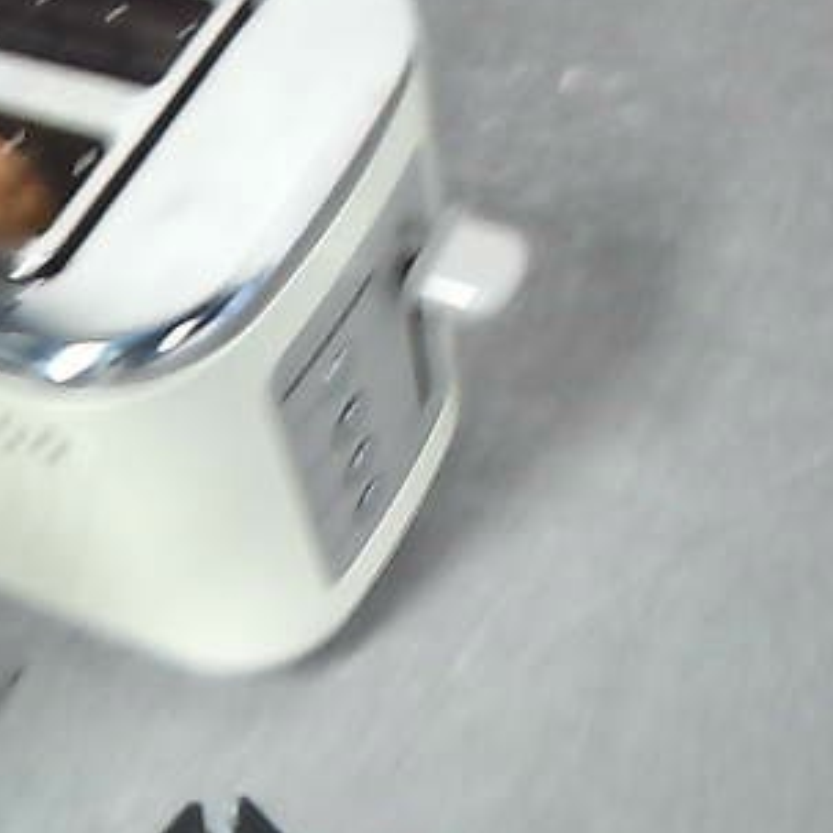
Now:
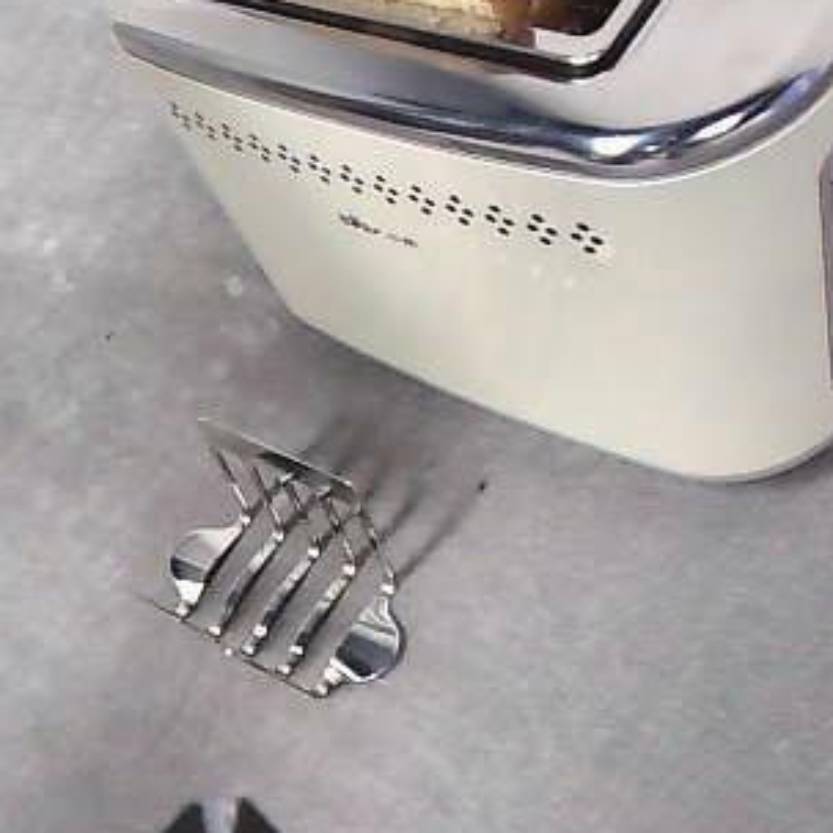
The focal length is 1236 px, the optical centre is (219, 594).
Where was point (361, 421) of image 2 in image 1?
out of view
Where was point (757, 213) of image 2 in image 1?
[213, 424]
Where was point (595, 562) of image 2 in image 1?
[127, 756]
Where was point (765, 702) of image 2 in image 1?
out of view
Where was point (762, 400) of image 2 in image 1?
[261, 597]
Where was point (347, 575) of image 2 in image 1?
out of view
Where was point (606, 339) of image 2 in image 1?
[100, 538]
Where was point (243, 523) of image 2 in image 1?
out of view
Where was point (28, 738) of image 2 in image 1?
out of view
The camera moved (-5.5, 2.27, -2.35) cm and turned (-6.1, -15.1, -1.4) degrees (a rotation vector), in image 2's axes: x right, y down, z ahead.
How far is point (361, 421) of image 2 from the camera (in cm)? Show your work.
Match in image 1: out of view, so can't triangulate
Estimated depth ≈ 51.6 cm
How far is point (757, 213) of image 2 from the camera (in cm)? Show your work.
Match in image 1: (213, 424)
Lens distortion: small
Corrected for the turn = (213, 424) rotated by (6.1, 15.1, 1.4) degrees = (556, 282)
Disparity in x = 556 − 757 = -201 px
Pixels from centre = 556 − 219 = 337 px
Depth = (focal length × move right − pixels from centre × move ahead) / disparity = (1236 × (-5.5) − 337 × (-2.35)) / (-201) = (-6798 − (-791.95)) / (-201) = -6006.05 / (-201) = 29.9 cm
